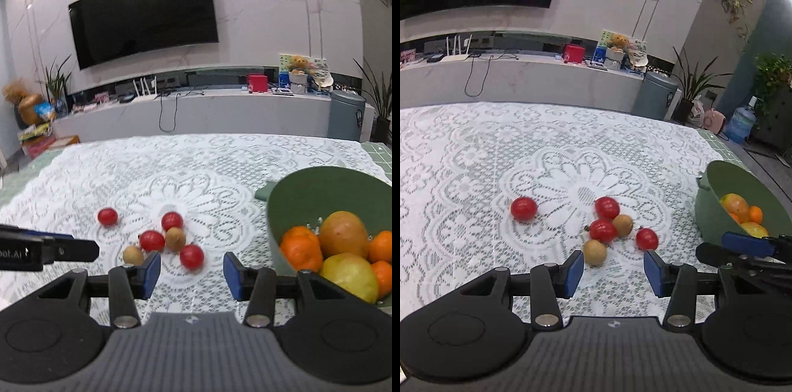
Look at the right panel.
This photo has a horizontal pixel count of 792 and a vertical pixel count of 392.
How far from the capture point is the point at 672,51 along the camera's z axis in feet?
5.27

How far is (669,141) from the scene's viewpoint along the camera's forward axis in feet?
1.76

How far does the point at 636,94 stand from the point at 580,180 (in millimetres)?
1504

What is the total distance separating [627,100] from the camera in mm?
1611

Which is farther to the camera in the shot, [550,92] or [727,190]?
[550,92]

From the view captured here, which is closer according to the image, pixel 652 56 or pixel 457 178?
pixel 457 178

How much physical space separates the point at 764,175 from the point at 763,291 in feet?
7.46

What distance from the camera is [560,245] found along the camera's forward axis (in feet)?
0.82

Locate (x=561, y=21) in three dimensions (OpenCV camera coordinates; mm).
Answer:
(-283, -1269, 1265)

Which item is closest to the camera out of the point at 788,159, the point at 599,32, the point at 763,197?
the point at 763,197

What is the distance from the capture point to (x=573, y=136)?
0.43 metres

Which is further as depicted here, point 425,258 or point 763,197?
point 763,197

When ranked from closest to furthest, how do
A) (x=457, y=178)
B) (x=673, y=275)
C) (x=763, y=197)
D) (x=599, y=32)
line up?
1. (x=673, y=275)
2. (x=457, y=178)
3. (x=763, y=197)
4. (x=599, y=32)

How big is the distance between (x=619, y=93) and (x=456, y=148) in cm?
146.9

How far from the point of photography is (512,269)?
0.21m

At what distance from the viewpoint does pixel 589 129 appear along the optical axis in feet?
1.54

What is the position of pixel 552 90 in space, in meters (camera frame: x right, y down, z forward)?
(-0.310, -0.732, 1.425)

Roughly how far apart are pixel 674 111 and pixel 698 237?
1.85 metres

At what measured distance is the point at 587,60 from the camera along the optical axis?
1.51 metres

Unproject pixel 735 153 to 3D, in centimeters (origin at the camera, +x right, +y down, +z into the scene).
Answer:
(133.1, -41.8, 183.0)

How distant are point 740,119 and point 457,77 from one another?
2589mm

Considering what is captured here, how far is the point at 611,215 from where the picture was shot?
281mm

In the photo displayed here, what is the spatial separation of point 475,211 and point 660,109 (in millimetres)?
1514
